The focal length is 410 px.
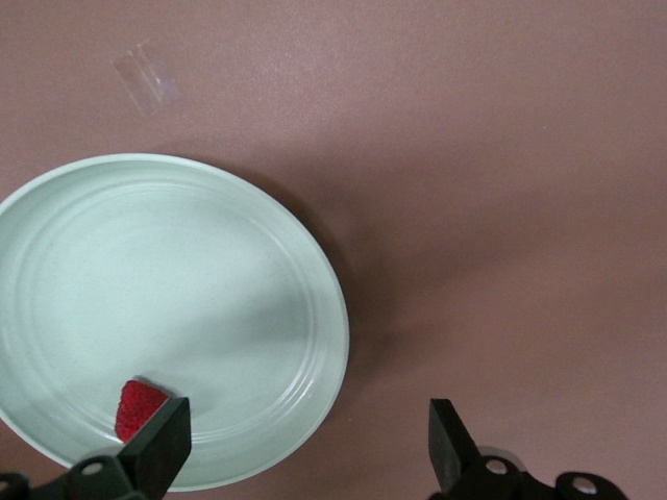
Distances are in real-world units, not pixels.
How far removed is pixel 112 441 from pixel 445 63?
28.5cm

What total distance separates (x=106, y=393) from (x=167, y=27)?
0.205m

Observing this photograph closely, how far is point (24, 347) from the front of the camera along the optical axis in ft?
0.716

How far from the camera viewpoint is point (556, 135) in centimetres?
22.1

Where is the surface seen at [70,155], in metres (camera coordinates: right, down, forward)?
(-0.138, -0.051, 0.207)

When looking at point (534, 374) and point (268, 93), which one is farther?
point (534, 374)

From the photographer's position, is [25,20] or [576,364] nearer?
[25,20]

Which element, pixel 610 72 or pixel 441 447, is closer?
pixel 441 447

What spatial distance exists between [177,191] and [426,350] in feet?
0.571

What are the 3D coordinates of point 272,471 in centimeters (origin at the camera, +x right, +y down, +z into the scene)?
(-4.4, 14.8, 27.5)

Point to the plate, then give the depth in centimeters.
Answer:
[156, 208], 21.2 centimeters

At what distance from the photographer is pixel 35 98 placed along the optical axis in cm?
19.8

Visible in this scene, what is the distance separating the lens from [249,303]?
23.1 cm

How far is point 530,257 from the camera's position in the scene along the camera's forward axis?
24.1 centimetres

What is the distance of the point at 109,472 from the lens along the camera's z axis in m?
0.102

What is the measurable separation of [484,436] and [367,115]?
227mm

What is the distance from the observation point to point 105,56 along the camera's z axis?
0.640 ft

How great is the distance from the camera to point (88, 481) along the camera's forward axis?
0.098m
